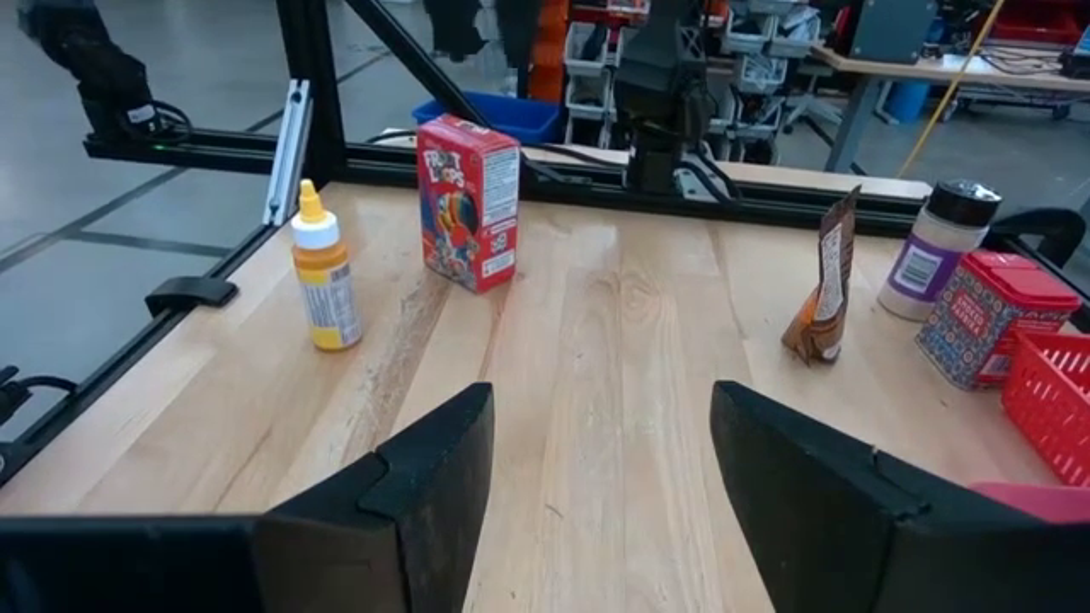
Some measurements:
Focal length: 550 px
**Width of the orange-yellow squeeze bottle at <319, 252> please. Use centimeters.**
About 3 cm, judging by the image.

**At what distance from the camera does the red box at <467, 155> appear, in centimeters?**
40 cm, roughly.

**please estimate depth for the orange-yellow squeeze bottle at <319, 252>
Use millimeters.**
344 mm or so.

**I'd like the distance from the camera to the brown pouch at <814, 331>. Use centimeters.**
Around 39 cm.

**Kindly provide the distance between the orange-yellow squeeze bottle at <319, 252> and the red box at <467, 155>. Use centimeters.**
Estimated: 13 cm.

